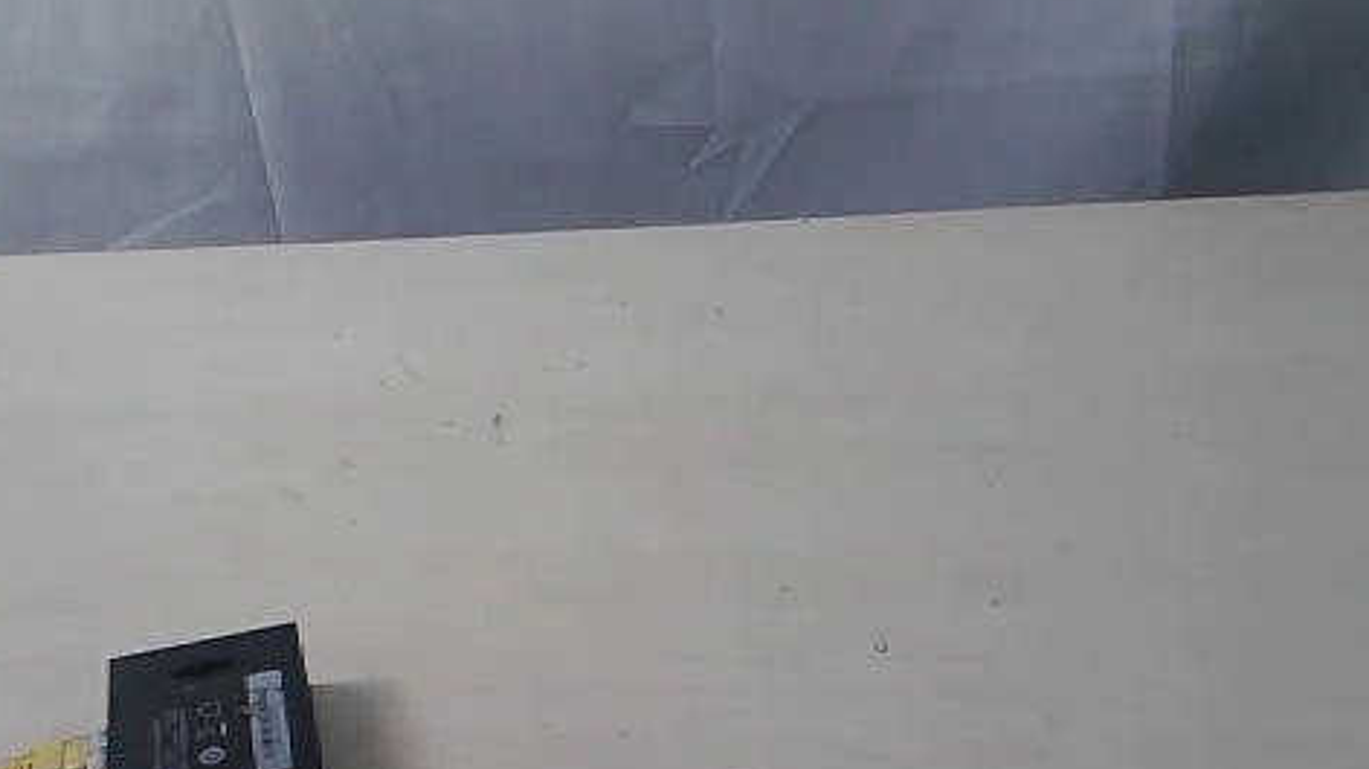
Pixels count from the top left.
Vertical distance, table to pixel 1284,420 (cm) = 0.0
